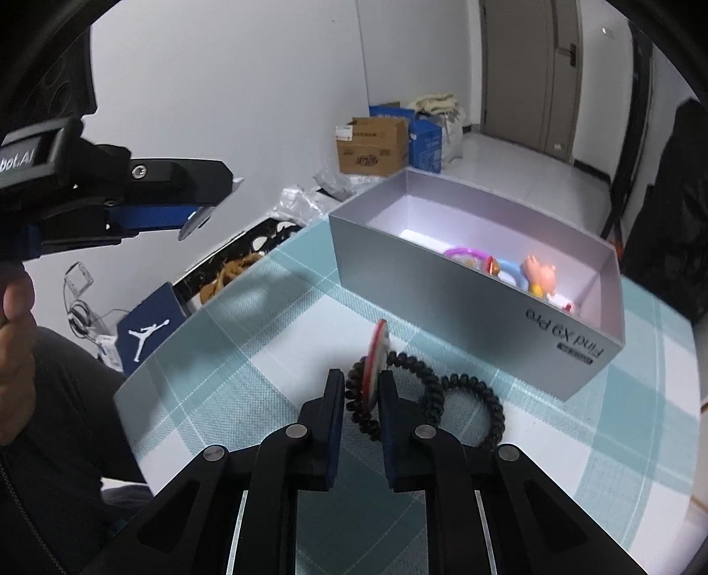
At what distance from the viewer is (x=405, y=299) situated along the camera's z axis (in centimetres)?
16.7

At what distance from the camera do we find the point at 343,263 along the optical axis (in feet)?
0.605

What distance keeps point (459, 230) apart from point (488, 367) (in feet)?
0.386

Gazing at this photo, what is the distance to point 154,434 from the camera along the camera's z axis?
131 millimetres

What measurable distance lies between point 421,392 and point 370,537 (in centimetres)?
8.4

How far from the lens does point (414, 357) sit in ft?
0.485

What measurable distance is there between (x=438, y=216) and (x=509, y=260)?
7.0 centimetres

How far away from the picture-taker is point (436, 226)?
225mm

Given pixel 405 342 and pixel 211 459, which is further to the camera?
pixel 405 342

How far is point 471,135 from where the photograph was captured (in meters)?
1.857

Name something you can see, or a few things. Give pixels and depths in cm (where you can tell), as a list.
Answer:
- grey box (443,309): 15.0 cm
- red-rimmed round badge (375,362)

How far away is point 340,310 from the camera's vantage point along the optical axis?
7.54 inches

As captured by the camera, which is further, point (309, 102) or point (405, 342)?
point (309, 102)

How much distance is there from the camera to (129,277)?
65.4 cm

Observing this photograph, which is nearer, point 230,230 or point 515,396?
point 515,396

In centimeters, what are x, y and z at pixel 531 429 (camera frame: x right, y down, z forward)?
(9.6, 6.9, 12.2)

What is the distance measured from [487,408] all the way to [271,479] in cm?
12.1

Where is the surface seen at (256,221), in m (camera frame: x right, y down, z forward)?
(-0.405, -0.330, 0.959)
